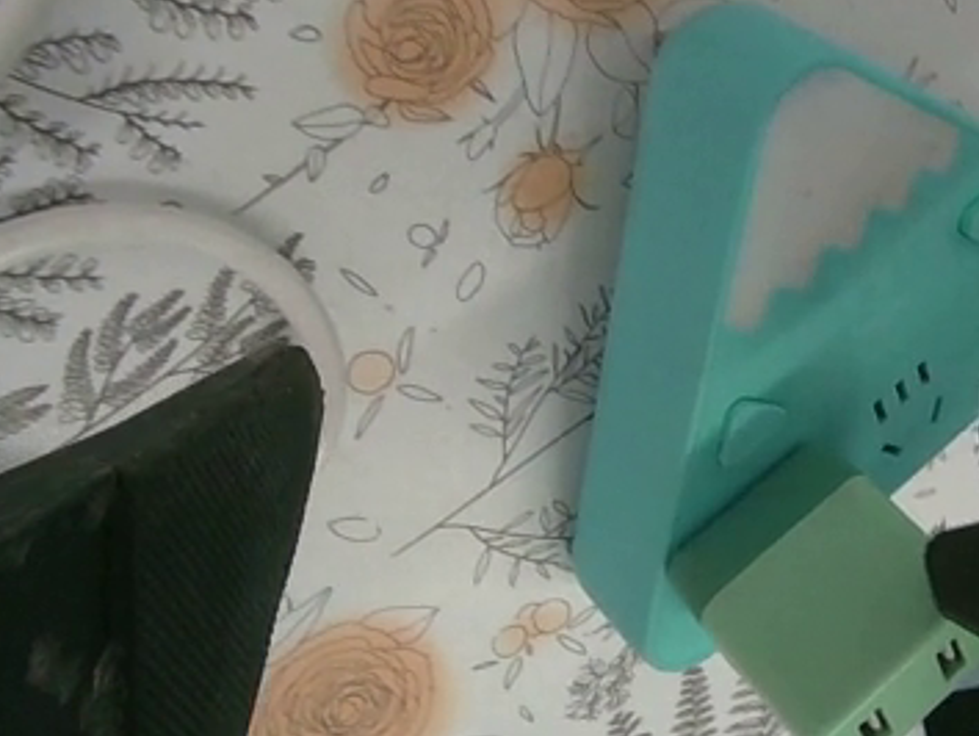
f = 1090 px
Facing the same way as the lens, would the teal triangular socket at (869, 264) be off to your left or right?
right
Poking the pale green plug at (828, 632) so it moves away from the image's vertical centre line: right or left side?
left
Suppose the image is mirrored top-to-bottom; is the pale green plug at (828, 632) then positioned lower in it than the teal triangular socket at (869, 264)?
no
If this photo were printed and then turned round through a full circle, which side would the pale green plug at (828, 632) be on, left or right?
right
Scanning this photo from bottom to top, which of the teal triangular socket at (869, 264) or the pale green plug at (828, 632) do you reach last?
the teal triangular socket
